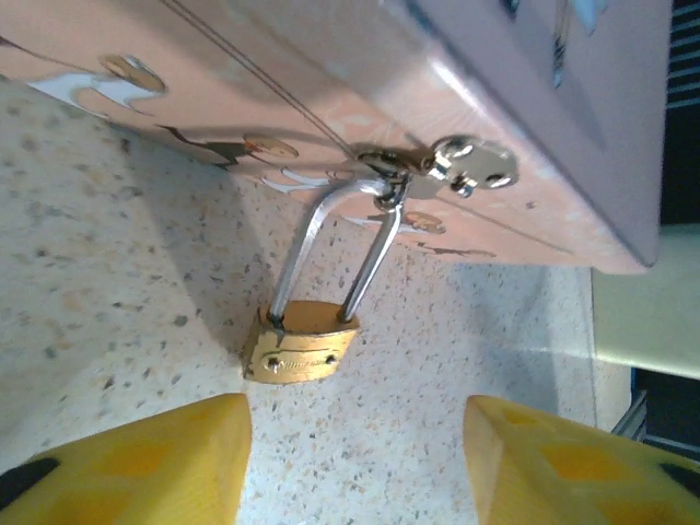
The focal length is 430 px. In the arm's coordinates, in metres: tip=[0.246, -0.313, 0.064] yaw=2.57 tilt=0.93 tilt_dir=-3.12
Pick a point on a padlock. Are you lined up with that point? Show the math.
Padlock: at (300, 339)
Going straight down, the gripper lands at: (240, 378)
Error right in the image ≈ 0.008 m
Error up in the image ≈ 0.013 m
Image right, in the arm's axes = (cos(yaw), sin(yaw)) = (cos(2.57), sin(2.57)) = (-0.841, 0.541)
Image up, in the arm's axes = (-sin(yaw), cos(yaw)) = (-0.541, -0.841)
Move = error right × image right + error up × image up = 0.008 × (-0.841, 0.541) + 0.013 × (-0.541, -0.841) = (-0.014, -0.007) m
Target = tip + move = (0.246, -0.313) + (-0.014, -0.007) = (0.232, -0.320) m
Length of the move = √((-0.014)² + (-0.007)²) = 0.016 m
Lined up (within 0.02 m)? 0.016 < 0.02, so yes
